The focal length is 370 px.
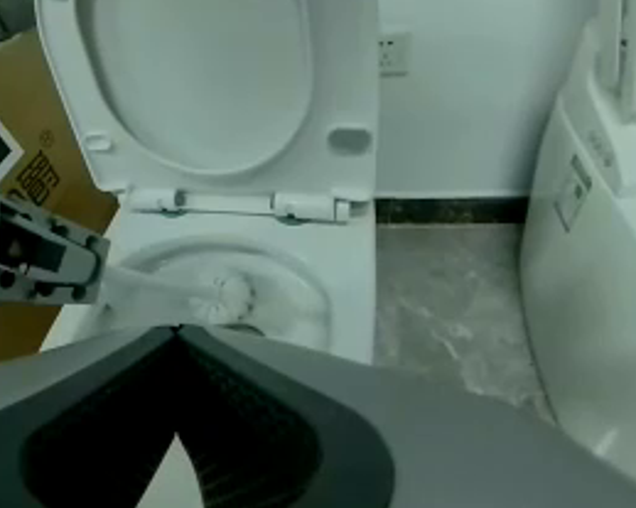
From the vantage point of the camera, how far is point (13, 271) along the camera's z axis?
0.574ft

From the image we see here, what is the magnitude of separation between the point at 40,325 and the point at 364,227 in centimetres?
56.0

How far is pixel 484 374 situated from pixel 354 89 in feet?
2.064

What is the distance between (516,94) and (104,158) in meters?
0.715

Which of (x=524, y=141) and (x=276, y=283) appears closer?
(x=276, y=283)

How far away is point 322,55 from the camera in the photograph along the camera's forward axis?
0.981 feet

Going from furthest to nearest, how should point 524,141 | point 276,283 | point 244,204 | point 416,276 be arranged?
point 416,276, point 524,141, point 276,283, point 244,204

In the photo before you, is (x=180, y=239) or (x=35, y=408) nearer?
(x=35, y=408)

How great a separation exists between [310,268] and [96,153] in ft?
0.979

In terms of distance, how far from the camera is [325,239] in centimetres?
45.4

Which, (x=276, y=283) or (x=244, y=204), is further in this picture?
(x=276, y=283)

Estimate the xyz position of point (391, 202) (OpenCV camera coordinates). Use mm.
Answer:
(173, -115, 902)

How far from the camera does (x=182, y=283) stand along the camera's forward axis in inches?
20.42

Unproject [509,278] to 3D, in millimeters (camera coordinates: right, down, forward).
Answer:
(419, 66, 858)

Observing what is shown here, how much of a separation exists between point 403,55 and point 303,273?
425mm

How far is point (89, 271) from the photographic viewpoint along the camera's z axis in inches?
9.66

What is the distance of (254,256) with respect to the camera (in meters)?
0.503

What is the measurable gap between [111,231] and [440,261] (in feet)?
2.303

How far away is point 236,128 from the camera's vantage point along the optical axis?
0.372 metres

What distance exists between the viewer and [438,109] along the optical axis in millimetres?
699

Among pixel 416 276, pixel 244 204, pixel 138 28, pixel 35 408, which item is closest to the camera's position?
pixel 35 408

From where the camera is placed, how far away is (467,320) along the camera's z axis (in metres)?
0.809

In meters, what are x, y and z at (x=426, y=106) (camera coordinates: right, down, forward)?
(0.216, -0.264, 0.694)
